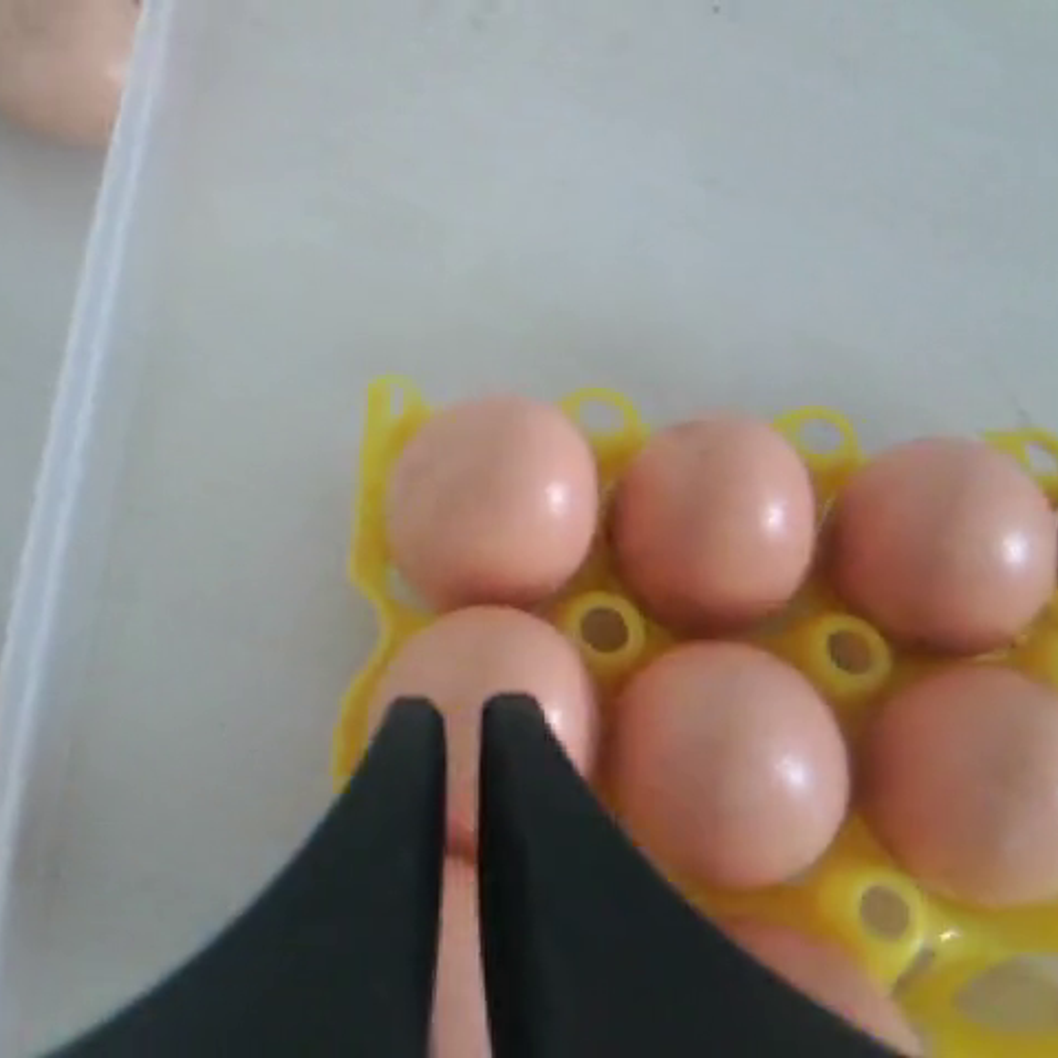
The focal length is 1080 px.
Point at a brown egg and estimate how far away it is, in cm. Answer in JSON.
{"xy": [990, 792], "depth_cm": 18.1}
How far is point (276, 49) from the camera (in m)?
0.31
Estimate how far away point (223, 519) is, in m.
0.26
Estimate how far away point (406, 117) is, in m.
0.31
